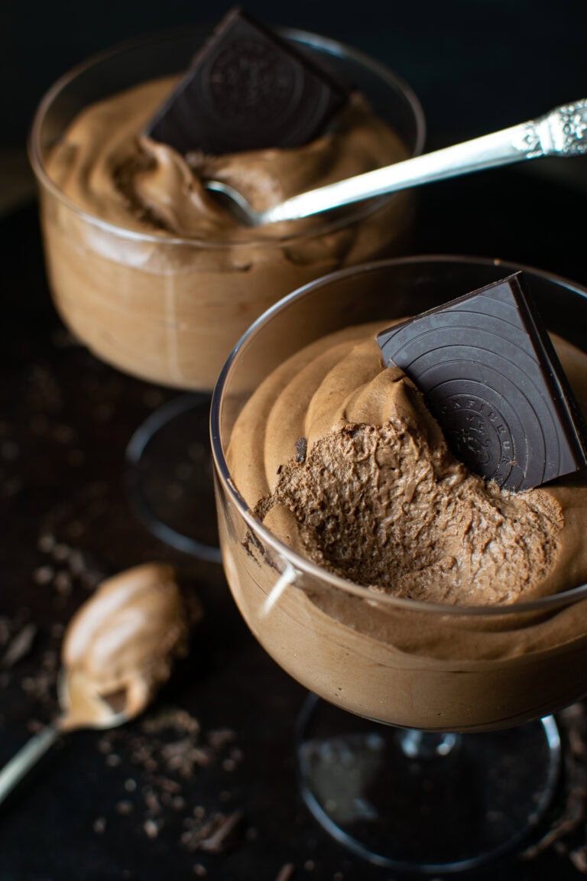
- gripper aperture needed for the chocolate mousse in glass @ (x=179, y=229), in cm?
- 10.0 centimeters
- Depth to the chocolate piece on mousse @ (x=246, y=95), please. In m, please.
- 0.359 meters
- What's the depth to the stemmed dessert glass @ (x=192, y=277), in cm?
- 33.1 centimeters
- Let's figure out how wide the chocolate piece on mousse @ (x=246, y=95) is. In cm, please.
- 3.5 centimeters
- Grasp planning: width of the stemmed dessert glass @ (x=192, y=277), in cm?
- 8.8 centimeters
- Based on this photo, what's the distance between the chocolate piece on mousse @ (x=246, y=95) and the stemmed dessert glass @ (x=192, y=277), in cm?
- 5.7 centimeters
